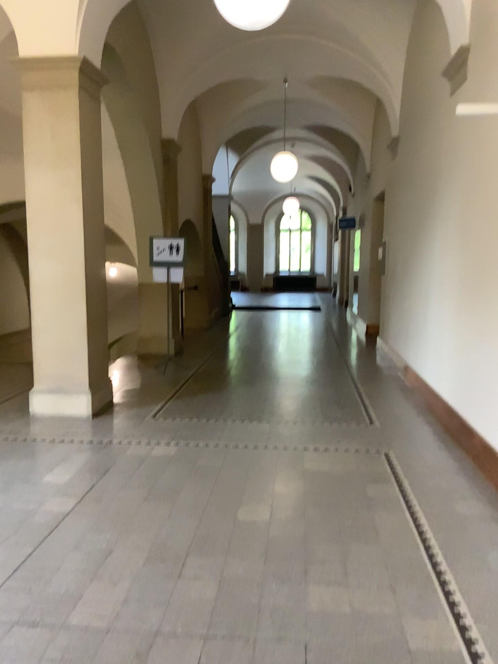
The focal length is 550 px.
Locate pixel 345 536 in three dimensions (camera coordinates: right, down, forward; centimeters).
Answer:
(56, 122, 318)

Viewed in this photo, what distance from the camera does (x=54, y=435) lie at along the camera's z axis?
16.1ft

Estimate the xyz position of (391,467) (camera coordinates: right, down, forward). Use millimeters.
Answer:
(1117, 1105, 4289)

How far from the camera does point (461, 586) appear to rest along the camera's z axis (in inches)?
106

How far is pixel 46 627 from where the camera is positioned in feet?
7.67

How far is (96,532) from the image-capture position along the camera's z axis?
3199mm

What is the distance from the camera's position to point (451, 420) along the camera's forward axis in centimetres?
463

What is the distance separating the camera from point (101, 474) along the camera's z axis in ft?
13.4

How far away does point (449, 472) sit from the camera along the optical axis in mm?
4152

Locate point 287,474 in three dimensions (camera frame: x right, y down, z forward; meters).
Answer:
(0.30, 1.12, 4.12)

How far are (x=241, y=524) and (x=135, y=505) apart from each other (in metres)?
0.73

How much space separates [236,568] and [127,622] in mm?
644

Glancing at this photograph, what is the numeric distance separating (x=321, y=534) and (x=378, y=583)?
54 centimetres

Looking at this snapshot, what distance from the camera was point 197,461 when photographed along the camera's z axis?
4375 mm

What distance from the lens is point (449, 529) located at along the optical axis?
10.8 ft
